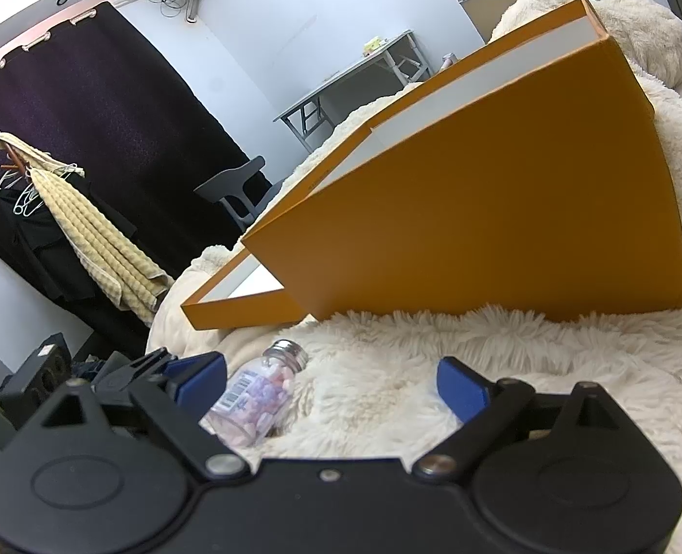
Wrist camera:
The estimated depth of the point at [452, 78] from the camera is 0.27 m.
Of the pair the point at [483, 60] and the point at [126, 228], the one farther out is the point at [126, 228].
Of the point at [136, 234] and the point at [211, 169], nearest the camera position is the point at [136, 234].
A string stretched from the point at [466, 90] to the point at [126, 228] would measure 1.64 m.
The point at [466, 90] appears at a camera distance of 0.26 m.
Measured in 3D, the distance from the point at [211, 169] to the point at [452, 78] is 2.19 m.
